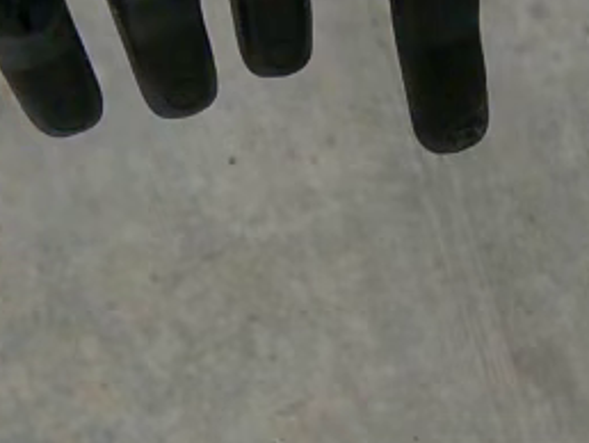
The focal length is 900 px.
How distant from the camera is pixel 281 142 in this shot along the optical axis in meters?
0.640

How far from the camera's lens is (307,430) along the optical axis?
2.082 ft

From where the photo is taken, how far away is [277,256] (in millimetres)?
636

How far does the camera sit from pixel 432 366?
645mm

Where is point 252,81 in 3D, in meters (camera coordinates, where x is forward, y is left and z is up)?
(0.638, 0.026, 0.093)

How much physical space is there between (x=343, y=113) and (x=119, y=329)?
0.213m

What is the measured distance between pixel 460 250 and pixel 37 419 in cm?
31.3

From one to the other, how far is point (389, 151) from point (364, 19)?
9.2 centimetres

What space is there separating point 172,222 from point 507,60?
10.44 inches

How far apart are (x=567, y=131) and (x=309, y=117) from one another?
191mm

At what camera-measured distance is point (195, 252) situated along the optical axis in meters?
0.632

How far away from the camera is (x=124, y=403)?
62.4 cm

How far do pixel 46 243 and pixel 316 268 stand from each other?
0.580 ft

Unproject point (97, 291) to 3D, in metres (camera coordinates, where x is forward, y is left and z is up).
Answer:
(0.624, 0.129, -0.048)

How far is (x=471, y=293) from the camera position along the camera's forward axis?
0.650 meters

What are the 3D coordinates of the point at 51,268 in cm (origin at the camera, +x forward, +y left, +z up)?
(62.2, 15.7, -3.3)

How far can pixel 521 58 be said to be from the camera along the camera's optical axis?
0.659m

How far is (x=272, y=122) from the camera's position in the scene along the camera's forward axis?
0.639 meters
